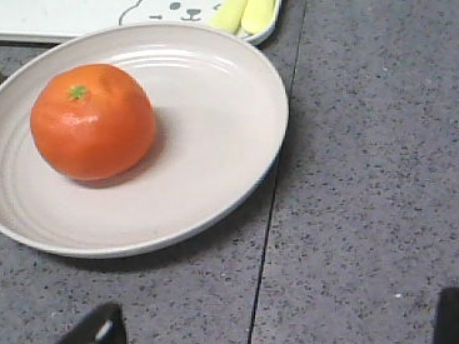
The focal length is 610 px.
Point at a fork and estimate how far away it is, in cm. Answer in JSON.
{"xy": [260, 5], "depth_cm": 47.4}
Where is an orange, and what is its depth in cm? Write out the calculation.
Location: (94, 119)
Edges: (36, 144), (148, 100)
Apparent size = sqrt((148 - 36)**2 + (144 - 100)**2) = 120 px
Actual size ~ 6.8 cm
Distance = focal length * actual size / apparent size = 610 * 6.8 / 120 = 34.6 cm
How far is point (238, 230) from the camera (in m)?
0.35
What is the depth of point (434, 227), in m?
0.34
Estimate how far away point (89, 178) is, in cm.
36.5
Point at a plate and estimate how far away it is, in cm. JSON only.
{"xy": [216, 93], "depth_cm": 42.3}
